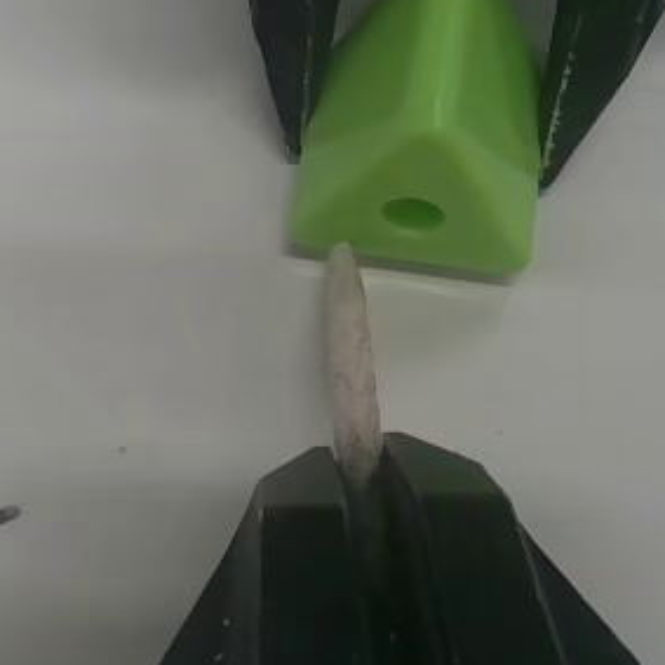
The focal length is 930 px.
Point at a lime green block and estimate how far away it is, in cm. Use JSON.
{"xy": [424, 146], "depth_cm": 10.2}
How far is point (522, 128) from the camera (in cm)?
11.4
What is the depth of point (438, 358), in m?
0.117
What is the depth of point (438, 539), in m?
0.072
